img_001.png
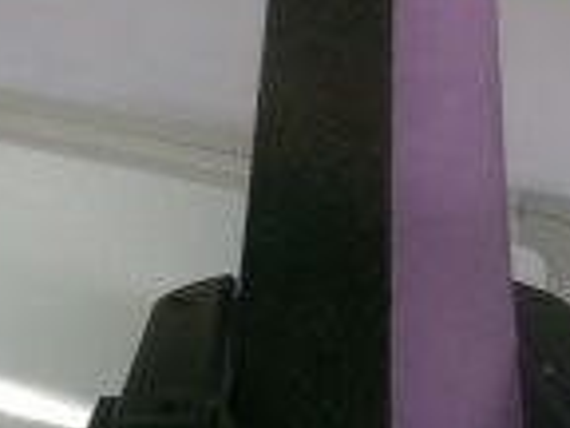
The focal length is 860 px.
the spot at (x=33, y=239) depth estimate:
0.21 meters
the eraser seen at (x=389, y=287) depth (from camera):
0.09 meters
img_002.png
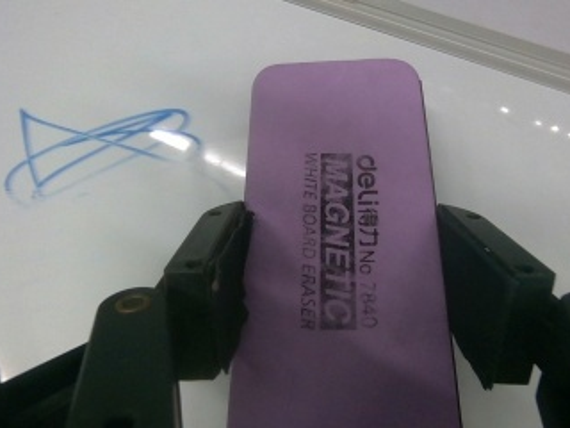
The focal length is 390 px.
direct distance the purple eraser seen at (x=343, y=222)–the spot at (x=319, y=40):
0.10 meters
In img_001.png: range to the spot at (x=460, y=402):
0.09 meters
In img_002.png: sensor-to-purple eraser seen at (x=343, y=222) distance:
0.09 meters
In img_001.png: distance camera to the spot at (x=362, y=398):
0.08 meters
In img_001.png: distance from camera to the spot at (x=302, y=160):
0.10 meters
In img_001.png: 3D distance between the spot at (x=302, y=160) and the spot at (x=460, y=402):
0.03 meters
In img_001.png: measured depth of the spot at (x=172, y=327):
0.09 meters
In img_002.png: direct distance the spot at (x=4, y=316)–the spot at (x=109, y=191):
0.05 meters
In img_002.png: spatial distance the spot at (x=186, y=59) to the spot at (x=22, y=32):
0.07 meters
